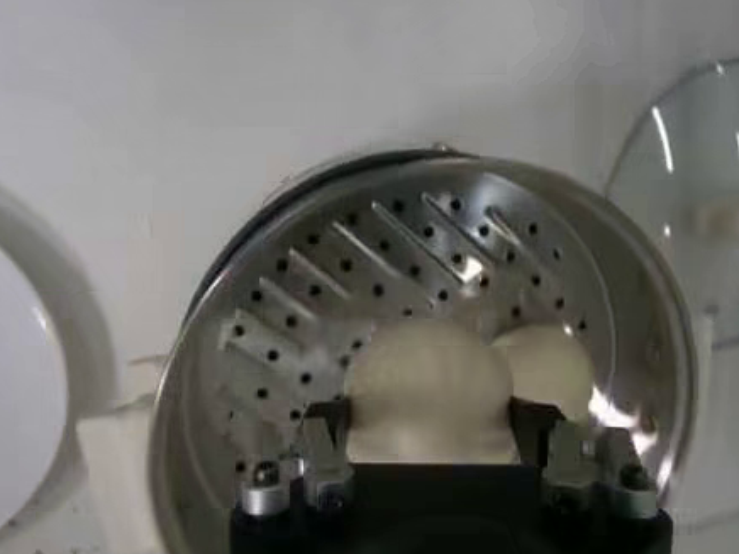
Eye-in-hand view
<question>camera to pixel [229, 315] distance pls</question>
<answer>Roughly 31.9 cm from the viewpoint.</answer>
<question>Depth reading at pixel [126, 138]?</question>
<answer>Estimated at 42.1 cm.</answer>
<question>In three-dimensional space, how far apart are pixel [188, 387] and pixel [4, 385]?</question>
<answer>About 22.7 cm apart.</answer>
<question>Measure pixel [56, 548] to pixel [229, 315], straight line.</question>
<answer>32.9 cm</answer>
